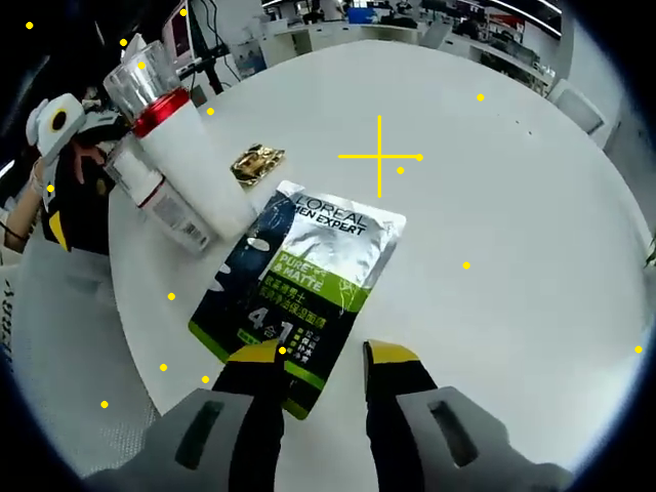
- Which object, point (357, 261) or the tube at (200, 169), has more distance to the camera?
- point (357, 261)
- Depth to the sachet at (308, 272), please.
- approx. 15.1 centimeters
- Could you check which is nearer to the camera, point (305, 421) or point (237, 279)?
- point (305, 421)
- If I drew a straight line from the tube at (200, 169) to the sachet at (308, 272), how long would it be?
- approx. 10.2 centimeters
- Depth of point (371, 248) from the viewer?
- approx. 15.3 centimeters
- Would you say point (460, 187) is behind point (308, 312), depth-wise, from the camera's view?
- yep
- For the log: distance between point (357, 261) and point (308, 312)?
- approx. 4.8 centimeters
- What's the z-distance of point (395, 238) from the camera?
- approx. 15.5 centimeters
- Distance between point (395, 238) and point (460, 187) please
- approx. 9.1 centimeters
